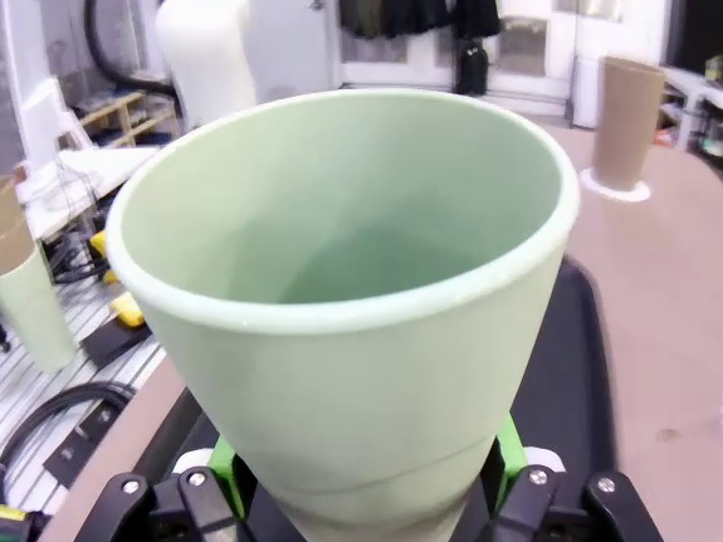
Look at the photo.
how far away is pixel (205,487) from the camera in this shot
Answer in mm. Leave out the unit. 99
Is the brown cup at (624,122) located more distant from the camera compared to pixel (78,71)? nope
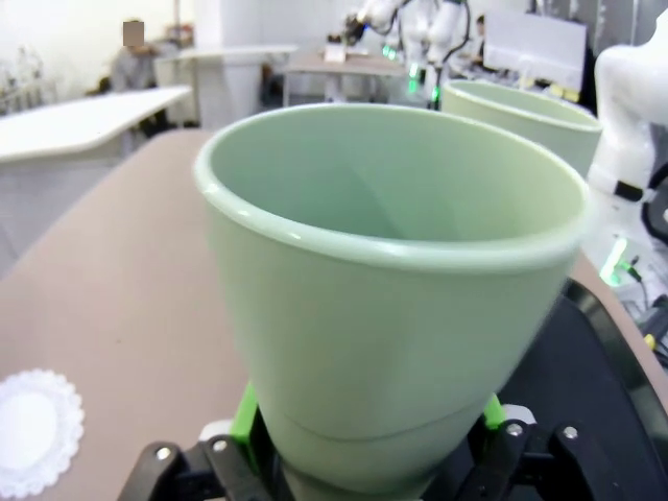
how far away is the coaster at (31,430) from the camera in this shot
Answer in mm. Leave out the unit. 161
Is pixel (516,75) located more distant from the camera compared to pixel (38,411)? yep
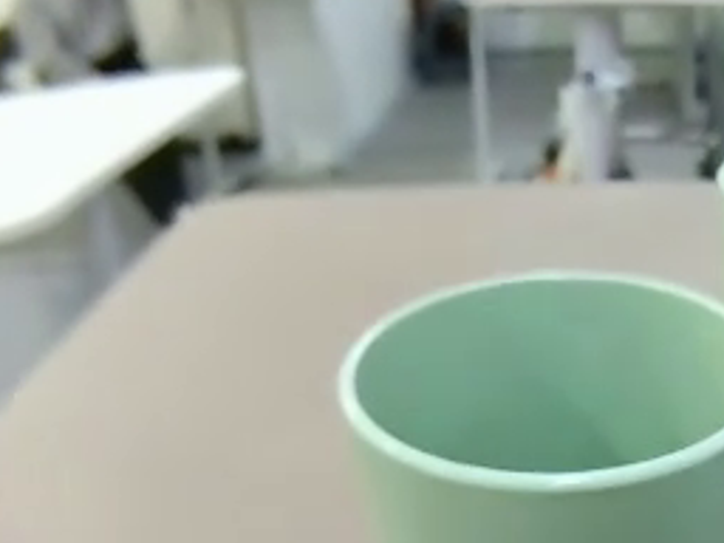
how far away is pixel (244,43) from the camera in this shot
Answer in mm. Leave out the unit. 3860
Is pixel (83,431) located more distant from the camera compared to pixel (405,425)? yep
